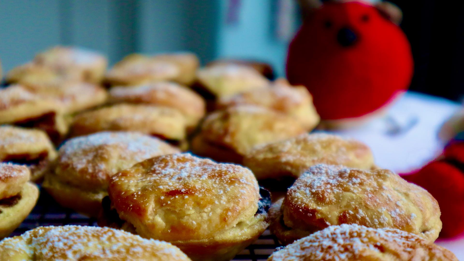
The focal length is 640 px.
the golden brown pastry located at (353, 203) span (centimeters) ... 7
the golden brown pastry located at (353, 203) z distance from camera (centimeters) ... 26
